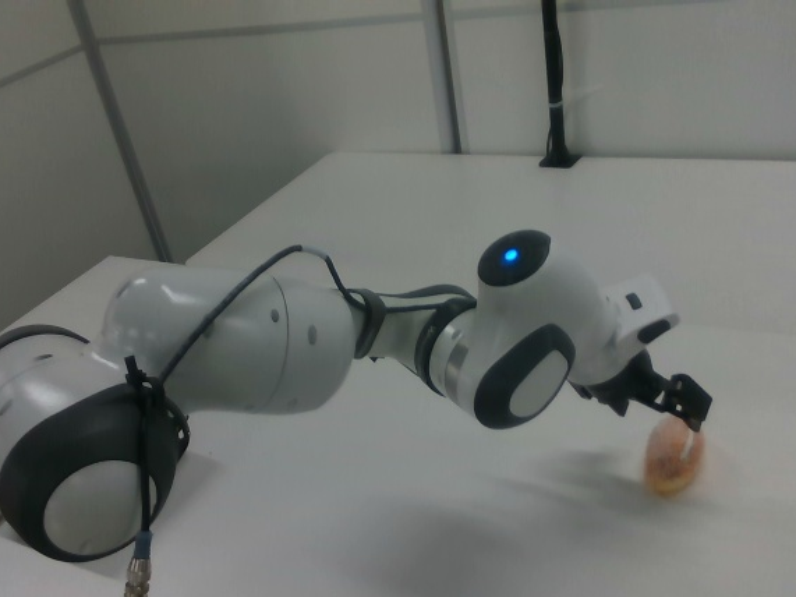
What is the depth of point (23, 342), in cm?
61.2
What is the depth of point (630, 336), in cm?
81.3
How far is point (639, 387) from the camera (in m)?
0.872
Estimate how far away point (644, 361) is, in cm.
86.9
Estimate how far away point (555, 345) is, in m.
0.754
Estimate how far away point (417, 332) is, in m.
0.824
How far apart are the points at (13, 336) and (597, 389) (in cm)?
55.7
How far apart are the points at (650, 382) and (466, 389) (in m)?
0.232
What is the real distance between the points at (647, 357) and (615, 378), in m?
0.052
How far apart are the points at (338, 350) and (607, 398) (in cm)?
37.1
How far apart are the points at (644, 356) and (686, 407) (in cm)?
7.3
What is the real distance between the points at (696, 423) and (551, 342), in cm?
27.6
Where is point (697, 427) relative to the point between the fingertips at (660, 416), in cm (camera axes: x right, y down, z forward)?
2.8, 0.8, -4.2
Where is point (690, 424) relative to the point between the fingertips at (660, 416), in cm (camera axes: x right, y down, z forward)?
1.7, 0.4, -5.2
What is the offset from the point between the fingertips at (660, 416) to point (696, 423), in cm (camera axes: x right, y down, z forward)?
2.3, 0.3, -5.1
